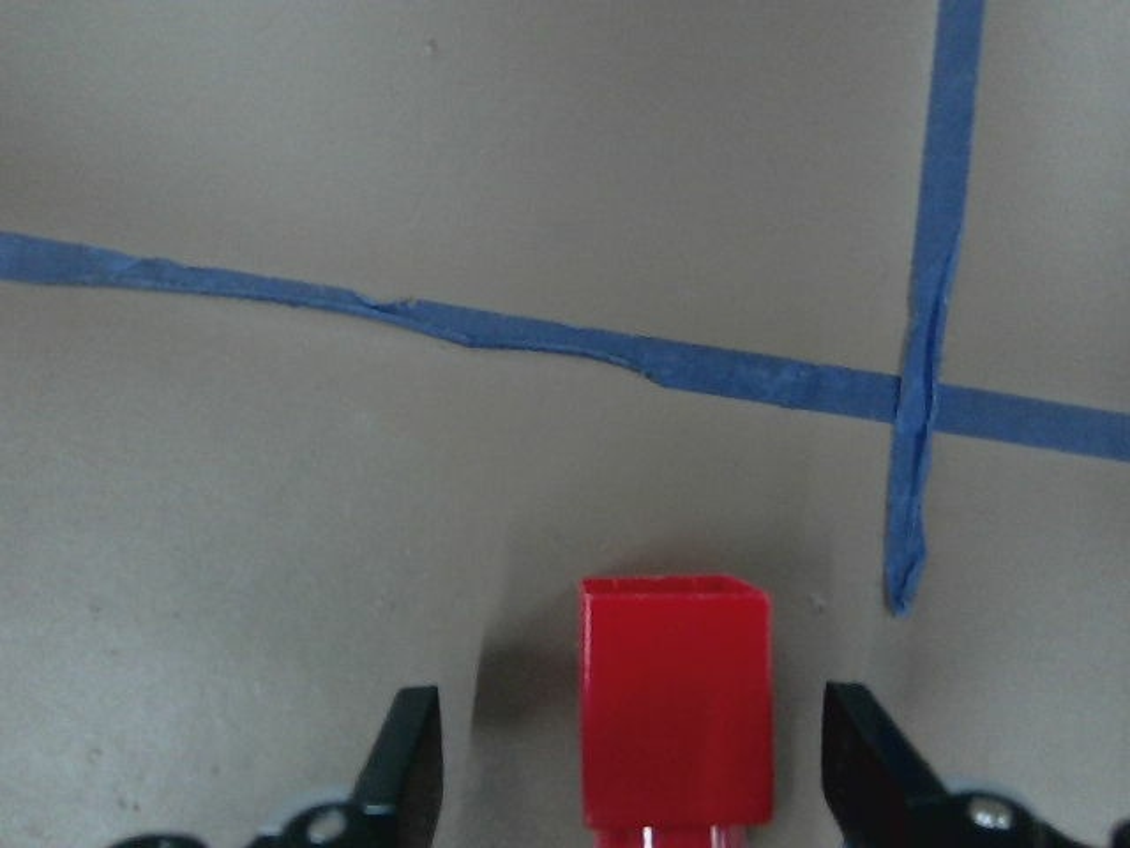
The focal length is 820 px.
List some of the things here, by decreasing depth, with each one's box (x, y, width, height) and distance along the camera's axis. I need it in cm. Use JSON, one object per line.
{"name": "blue tape", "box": [885, 0, 98, 615], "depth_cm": 17.3}
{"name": "blue tape", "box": [0, 231, 1130, 230], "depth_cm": 16.9}
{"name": "red block", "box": [581, 576, 192, 272], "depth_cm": 13.4}

